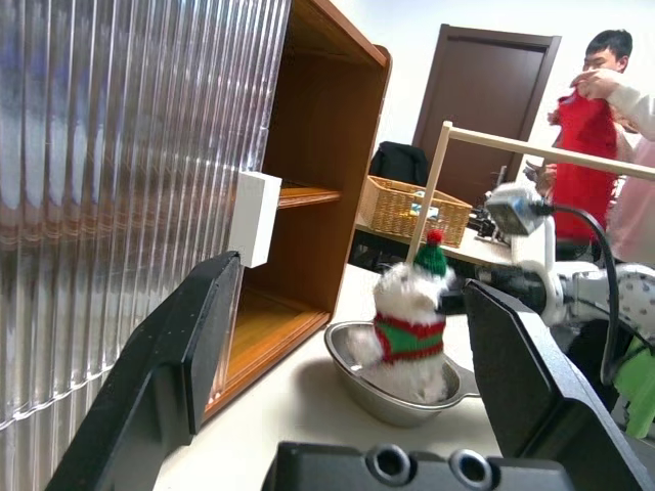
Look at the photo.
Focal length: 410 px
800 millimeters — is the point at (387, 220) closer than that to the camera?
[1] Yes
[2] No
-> 2
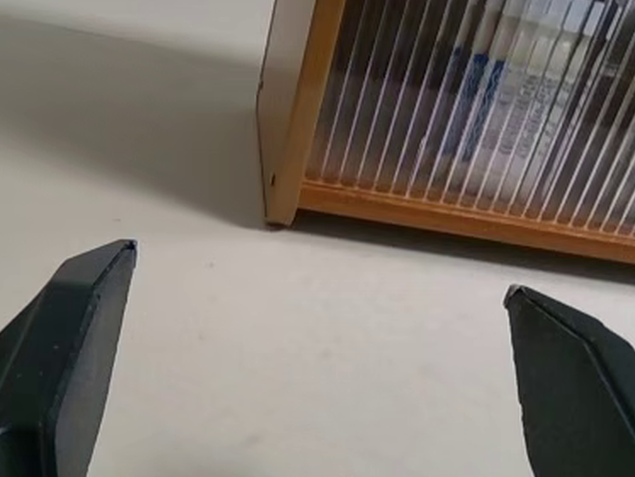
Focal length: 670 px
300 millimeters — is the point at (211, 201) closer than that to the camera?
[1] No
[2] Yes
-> 2
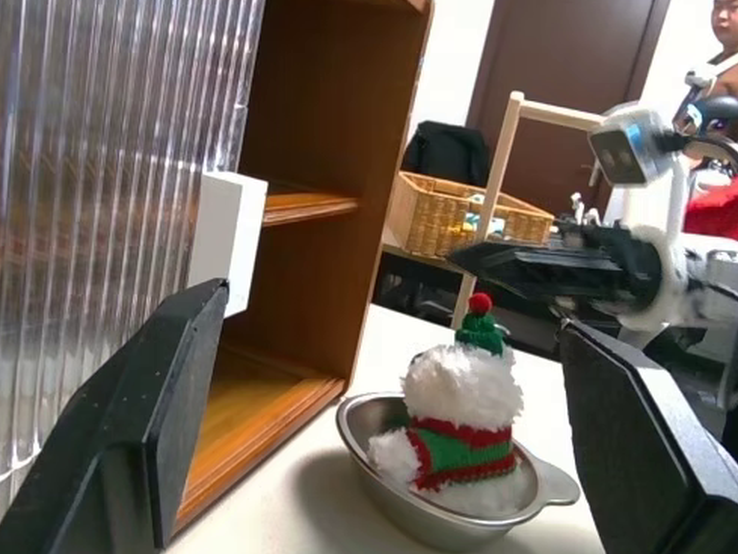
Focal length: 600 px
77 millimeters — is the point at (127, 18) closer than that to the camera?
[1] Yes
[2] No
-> 2
